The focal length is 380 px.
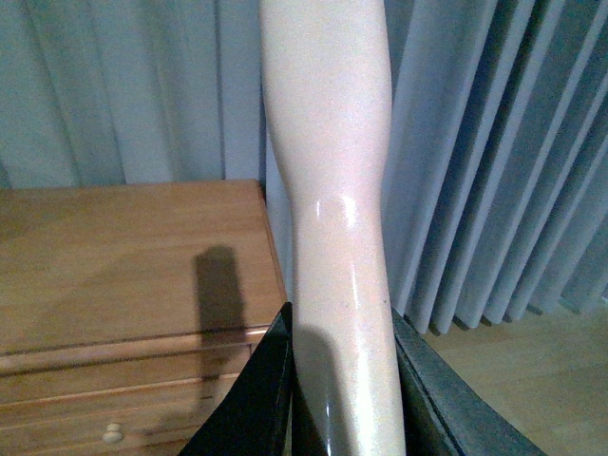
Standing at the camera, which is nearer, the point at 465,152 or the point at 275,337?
the point at 275,337

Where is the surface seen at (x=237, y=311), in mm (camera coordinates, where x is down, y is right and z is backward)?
(100, -83, -479)

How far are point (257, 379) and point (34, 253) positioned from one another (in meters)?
0.625

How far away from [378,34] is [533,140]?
863 millimetres

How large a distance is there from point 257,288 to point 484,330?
94.8 centimetres

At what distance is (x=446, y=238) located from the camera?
92.1 centimetres

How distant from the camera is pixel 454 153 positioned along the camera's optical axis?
0.828 metres

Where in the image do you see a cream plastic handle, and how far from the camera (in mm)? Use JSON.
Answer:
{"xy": [328, 142], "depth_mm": 92}

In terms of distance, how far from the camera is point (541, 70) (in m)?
0.734

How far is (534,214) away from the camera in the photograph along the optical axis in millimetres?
936

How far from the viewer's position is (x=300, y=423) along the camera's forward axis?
76mm

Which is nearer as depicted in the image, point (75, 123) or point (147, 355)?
point (147, 355)

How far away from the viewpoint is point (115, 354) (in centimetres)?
42.4

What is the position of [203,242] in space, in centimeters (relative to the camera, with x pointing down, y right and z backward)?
(1.6, -15.9, -60.0)

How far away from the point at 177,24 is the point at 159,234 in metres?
0.351

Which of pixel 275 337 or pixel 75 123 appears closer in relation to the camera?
pixel 275 337

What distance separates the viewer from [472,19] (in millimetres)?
647

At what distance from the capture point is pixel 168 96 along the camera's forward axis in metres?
0.687
